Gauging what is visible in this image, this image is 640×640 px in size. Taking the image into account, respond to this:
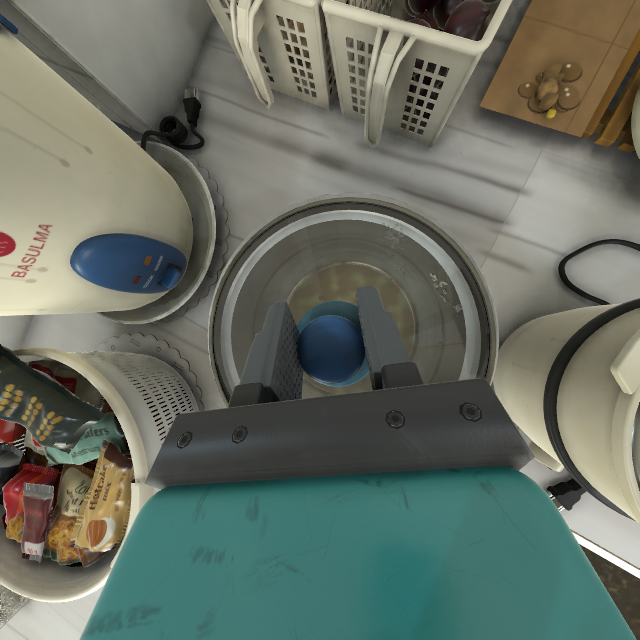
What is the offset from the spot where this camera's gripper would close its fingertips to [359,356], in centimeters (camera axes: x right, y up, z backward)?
(1.6, -1.9, 1.5)

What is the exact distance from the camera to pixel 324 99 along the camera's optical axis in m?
0.311

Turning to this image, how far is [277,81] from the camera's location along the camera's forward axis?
32.0 centimetres

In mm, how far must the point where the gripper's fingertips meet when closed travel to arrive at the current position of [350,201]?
94

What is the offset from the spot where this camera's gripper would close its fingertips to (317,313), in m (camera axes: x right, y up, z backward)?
(-0.006, 0.004, -0.019)

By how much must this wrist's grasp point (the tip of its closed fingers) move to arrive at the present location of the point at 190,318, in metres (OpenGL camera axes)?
(-0.213, 0.003, -0.233)

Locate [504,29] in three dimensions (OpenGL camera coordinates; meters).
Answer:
(0.235, 0.370, -0.288)

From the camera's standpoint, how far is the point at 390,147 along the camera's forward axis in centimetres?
31.2

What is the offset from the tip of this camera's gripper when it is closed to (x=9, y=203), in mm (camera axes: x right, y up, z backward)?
(-214, 79, -21)

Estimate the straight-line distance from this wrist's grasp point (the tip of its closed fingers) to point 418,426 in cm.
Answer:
8.3

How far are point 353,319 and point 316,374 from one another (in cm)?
4.6

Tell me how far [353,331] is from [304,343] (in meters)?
0.027

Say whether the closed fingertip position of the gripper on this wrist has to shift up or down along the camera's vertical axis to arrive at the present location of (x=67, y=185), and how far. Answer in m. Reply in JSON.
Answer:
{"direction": "up", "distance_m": 0.106}

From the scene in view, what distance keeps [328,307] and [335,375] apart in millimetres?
49

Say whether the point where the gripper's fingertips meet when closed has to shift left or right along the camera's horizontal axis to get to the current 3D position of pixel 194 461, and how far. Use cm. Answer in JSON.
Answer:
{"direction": "left", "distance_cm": 3.9}

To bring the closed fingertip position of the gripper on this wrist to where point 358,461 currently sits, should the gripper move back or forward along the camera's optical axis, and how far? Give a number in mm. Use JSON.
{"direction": "back", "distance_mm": 79}

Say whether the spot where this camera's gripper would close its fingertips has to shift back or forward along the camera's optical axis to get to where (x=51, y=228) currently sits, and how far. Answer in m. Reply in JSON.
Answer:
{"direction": "forward", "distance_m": 0.046}

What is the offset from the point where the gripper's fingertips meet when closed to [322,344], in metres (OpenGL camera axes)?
(-0.003, -0.013, 0.013)

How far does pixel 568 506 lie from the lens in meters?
0.270

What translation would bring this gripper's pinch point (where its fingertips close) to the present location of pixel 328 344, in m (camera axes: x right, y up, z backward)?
(0.000, -0.013, 0.014)
